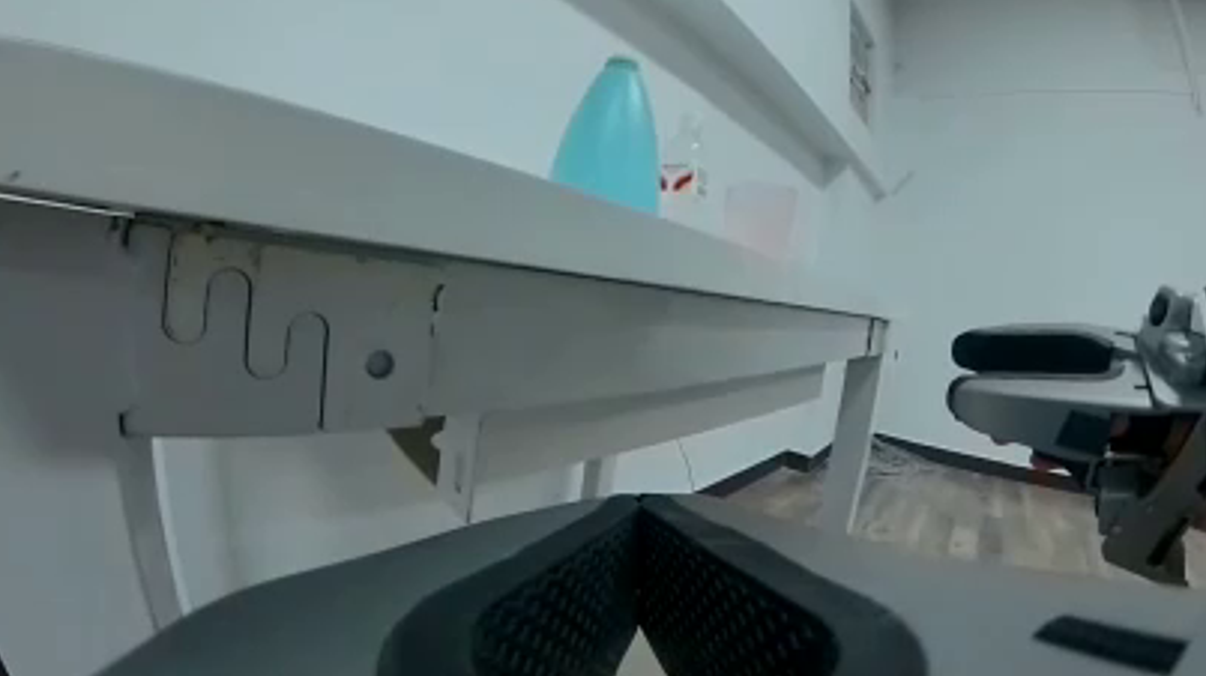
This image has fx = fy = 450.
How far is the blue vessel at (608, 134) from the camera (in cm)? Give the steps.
True size ≈ 6.2 cm
Opposite edges: (564, 134), (653, 134)
Size in pixels = 653 − 564 = 89 px
Distance from the camera = focal length × true size ÷ size in pixels = 450 × 6.2 ÷ 89 = 31.3 cm
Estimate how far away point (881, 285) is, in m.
2.385
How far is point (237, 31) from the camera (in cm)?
46.4
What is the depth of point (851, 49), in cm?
183.1
